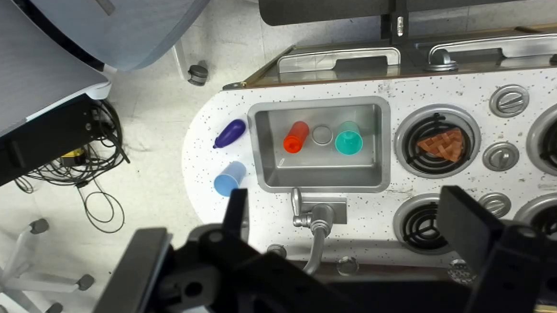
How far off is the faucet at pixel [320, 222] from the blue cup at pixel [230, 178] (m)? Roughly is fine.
0.18

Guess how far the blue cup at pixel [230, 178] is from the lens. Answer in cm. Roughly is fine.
65

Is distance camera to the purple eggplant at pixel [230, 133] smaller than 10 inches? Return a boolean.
false

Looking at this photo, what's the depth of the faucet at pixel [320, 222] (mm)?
615

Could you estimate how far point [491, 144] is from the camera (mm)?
565

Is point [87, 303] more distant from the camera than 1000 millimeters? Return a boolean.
true

